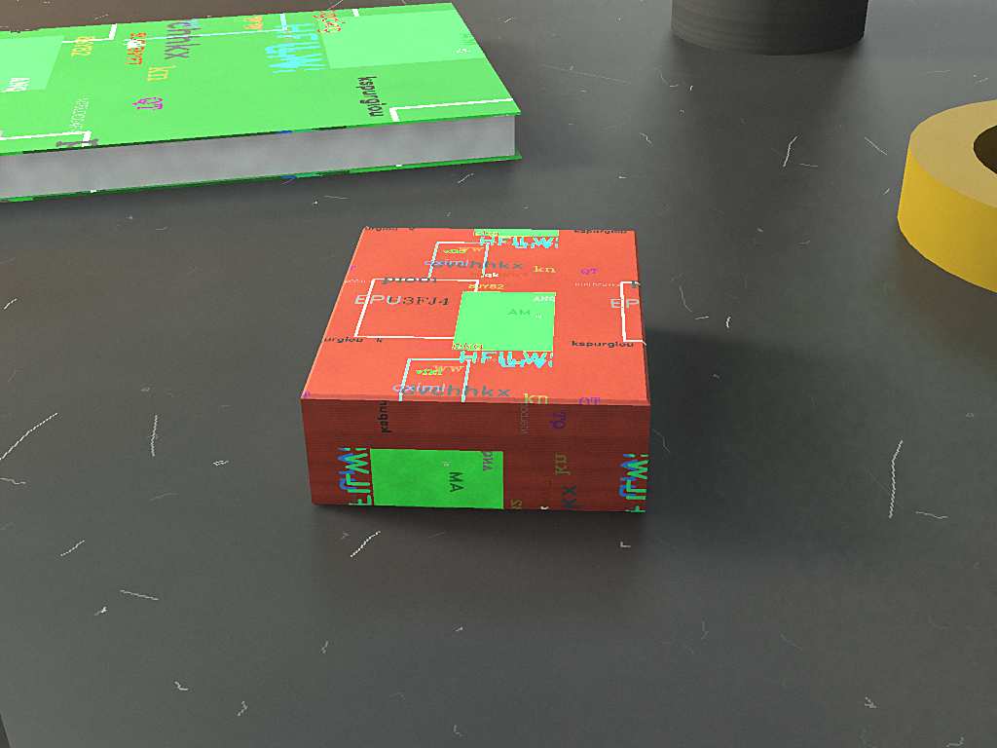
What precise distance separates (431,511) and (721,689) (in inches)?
2.97

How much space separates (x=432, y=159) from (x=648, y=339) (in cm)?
14.2

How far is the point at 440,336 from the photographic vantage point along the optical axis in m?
0.28

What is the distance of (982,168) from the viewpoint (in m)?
0.37

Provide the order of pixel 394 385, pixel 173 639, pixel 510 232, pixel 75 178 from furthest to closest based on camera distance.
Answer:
pixel 75 178, pixel 510 232, pixel 394 385, pixel 173 639

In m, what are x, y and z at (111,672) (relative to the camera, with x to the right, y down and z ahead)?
(-0.070, 0.054, 0.230)

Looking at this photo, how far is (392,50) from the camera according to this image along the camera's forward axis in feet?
1.65

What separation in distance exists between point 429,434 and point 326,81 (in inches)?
9.76

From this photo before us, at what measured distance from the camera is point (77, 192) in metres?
0.42

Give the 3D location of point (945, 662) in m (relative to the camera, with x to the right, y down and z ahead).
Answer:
(0.081, 0.052, 0.229)

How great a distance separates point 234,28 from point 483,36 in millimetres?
115

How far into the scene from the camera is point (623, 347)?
0.27 meters

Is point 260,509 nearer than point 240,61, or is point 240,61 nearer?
point 260,509

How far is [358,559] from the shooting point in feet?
0.84

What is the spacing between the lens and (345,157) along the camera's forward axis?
0.44 m

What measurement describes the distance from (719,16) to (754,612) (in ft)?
1.22

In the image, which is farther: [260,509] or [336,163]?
[336,163]

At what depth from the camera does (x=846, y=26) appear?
552 mm

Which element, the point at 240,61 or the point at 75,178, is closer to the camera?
the point at 75,178

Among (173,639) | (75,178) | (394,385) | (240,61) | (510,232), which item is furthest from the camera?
(240,61)

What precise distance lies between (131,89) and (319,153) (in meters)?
0.09

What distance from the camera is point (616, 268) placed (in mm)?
306

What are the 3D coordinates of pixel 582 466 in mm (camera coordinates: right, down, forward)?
(17, 19, 262)
